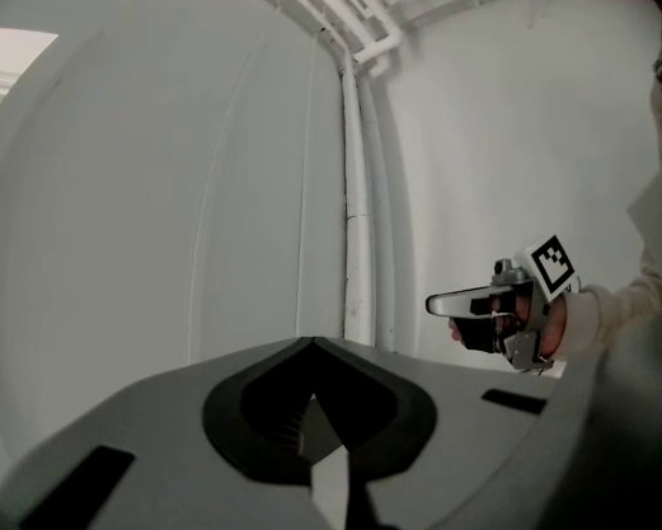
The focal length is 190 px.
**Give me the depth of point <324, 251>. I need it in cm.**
71.4 cm

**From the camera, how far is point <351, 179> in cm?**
80.1 cm

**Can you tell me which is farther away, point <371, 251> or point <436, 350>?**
point <436, 350>

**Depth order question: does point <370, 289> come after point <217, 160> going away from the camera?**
yes

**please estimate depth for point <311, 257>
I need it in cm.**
66.0 cm

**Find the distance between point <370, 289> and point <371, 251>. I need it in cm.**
16.0 cm

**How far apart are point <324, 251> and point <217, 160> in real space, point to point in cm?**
46.5 cm

